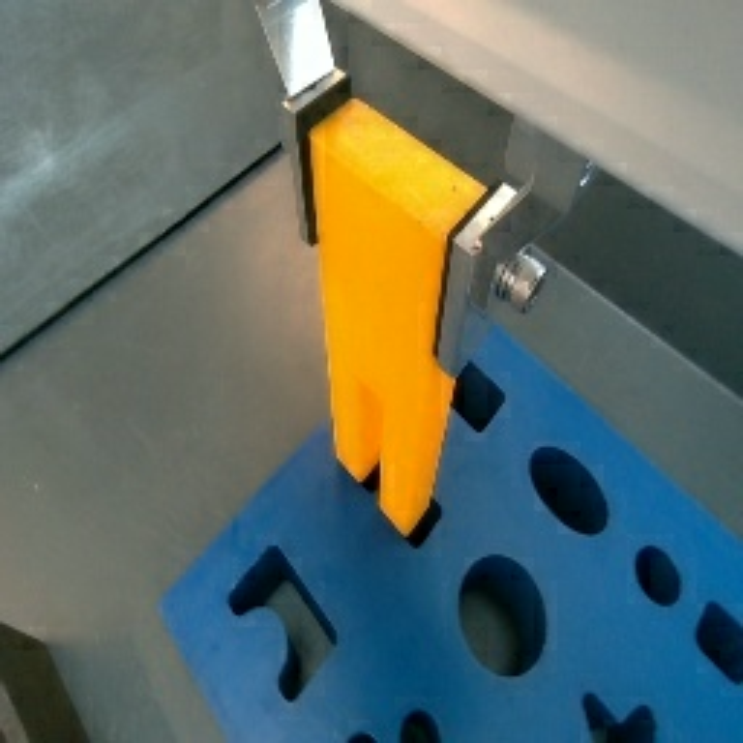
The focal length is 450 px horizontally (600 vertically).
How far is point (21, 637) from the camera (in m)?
0.237
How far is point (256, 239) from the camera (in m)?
0.399
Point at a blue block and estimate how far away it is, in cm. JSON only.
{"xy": [622, 596], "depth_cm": 22.1}
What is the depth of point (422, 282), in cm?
12.2
